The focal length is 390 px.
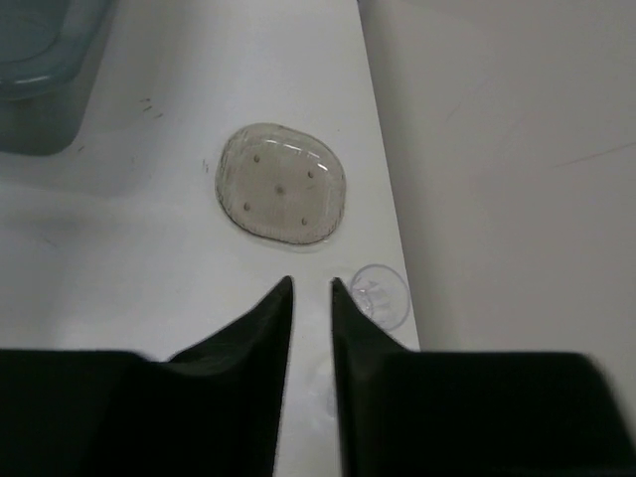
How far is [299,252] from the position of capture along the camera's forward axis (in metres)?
0.42

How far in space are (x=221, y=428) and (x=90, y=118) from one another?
0.42m

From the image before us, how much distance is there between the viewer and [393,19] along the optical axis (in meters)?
0.56

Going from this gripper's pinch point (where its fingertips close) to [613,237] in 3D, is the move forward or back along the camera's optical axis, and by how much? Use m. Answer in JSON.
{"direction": "forward", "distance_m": 0.129}

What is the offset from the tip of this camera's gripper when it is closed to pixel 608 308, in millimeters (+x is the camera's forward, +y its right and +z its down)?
(130, 210, 34)

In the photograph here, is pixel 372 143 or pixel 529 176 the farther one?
pixel 372 143

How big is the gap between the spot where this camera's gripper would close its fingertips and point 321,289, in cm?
27.0

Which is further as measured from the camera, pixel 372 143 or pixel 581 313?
pixel 372 143

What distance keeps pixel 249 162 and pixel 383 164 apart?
0.574 ft

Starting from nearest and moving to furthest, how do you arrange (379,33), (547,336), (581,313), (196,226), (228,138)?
(581,313), (547,336), (196,226), (228,138), (379,33)

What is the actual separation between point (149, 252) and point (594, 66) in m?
0.40

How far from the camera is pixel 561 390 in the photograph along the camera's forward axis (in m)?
0.03

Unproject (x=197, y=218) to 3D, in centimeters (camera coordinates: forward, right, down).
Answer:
(39.5, -13.1, -1.8)

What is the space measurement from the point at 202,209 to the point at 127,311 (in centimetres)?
12.1

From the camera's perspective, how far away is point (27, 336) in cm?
30.9

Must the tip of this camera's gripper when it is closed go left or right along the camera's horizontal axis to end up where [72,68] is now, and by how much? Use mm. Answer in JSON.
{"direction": "left", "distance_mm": 161}

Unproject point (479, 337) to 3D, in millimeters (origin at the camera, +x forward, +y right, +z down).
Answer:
(392, 154, 102)

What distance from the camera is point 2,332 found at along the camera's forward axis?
0.30 metres

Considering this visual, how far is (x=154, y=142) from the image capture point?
0.41 meters

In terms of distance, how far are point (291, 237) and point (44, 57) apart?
0.26 m

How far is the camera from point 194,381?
2.25 inches

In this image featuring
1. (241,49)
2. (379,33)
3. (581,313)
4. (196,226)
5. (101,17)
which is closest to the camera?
(101,17)

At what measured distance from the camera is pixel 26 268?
324 millimetres

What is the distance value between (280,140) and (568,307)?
1.110 ft

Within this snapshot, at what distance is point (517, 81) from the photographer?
1.173 ft

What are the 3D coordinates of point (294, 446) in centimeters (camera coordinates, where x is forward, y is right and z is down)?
(35.3, -2.9, 19.2)
